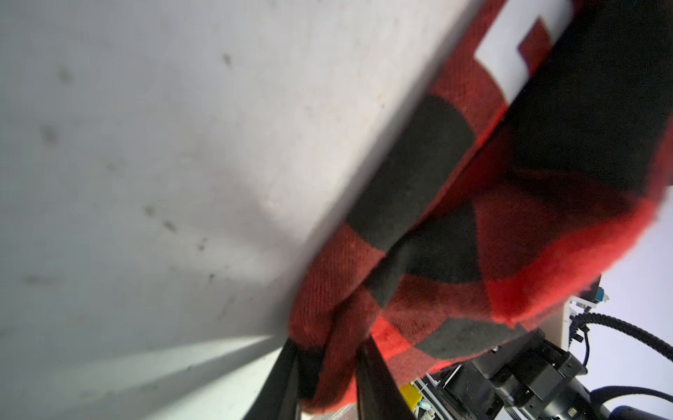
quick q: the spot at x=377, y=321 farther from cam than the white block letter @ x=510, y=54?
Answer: Yes
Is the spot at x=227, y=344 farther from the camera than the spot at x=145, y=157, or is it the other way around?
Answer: The spot at x=227, y=344
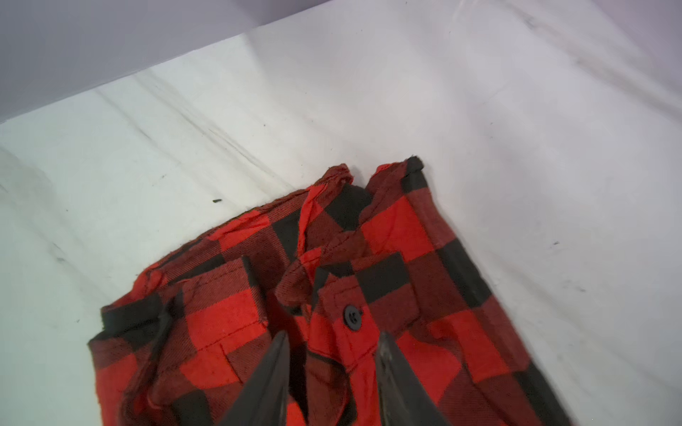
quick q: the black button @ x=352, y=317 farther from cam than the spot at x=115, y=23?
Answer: No
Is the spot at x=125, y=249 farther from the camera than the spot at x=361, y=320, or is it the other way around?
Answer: The spot at x=125, y=249
